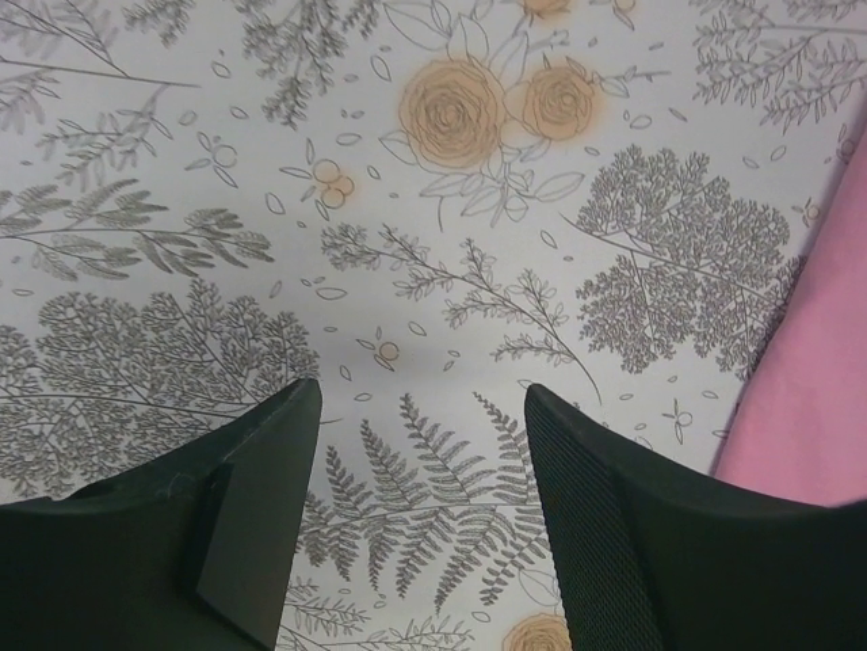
What's the remaining forward stroke to the pink cloth at (795, 446)?
a) 26 millimeters
b) 54 millimeters
a
Could you work out how far sideways the hand must move to line up with the pink cloth at (795, 446)?
a) left 163 millimeters
b) right 163 millimeters
b
